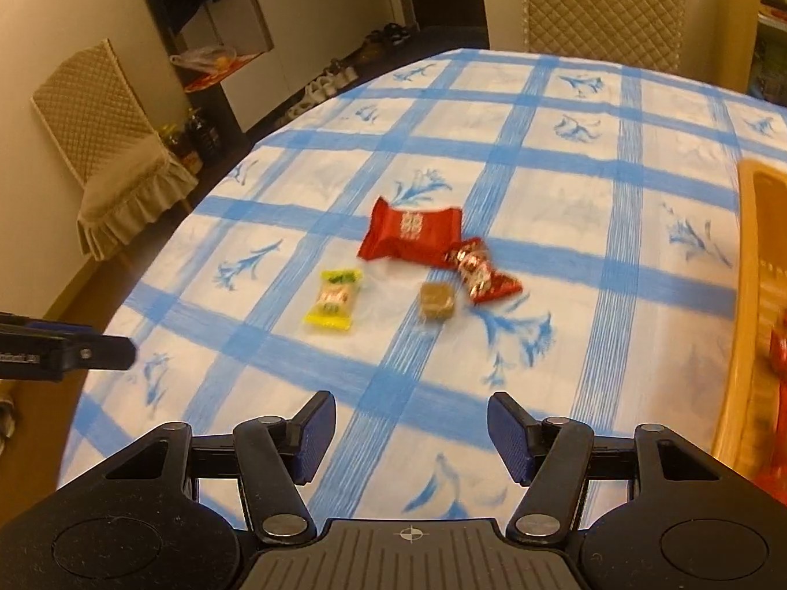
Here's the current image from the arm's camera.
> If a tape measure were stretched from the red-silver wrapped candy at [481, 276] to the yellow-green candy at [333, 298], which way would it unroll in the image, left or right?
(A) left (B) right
(A) left
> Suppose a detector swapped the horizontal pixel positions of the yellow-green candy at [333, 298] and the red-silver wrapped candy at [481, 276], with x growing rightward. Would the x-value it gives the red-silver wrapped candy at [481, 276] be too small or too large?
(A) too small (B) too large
(A) too small
